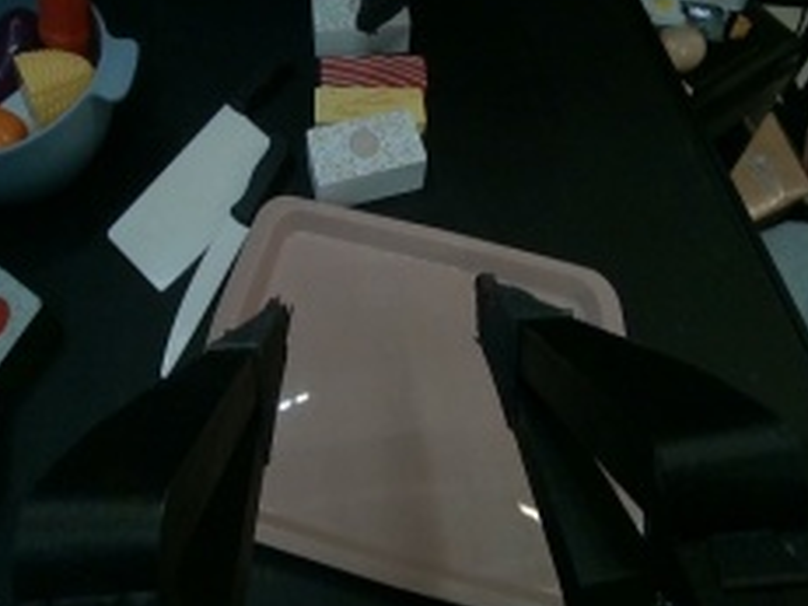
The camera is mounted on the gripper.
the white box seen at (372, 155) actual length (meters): 0.072
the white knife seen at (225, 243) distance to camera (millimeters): 340
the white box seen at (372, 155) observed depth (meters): 0.358
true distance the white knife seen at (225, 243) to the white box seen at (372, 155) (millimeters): 102
